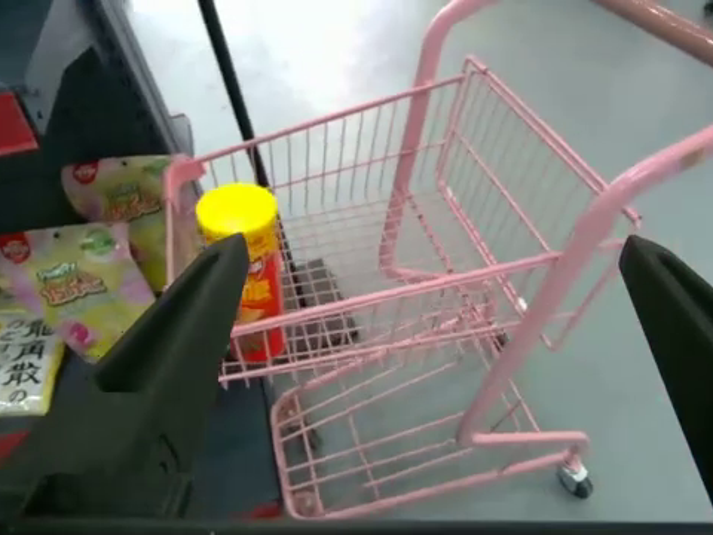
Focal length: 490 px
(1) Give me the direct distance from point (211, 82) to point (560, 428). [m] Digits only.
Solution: 2.119
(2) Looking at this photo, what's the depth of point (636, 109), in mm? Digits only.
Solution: 2074
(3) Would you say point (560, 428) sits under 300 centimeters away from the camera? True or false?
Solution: True.
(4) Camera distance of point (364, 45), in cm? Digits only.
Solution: 252.7
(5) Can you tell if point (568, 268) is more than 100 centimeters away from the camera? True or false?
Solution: False.
